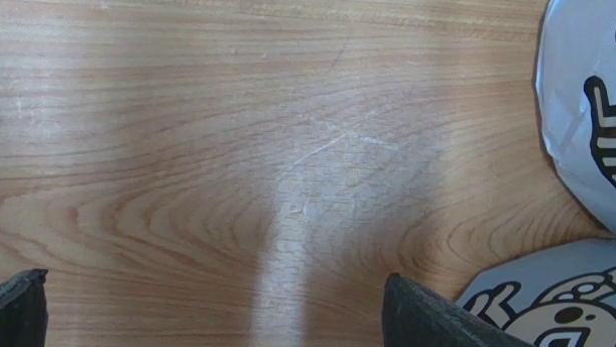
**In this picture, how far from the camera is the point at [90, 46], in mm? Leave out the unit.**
172

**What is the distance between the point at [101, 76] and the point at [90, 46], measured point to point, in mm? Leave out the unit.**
8

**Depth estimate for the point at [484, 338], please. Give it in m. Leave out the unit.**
0.109

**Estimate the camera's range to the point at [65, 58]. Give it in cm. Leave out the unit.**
17.1

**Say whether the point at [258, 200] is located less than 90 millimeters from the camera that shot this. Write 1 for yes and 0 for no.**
0

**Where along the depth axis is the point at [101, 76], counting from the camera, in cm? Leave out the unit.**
17.4

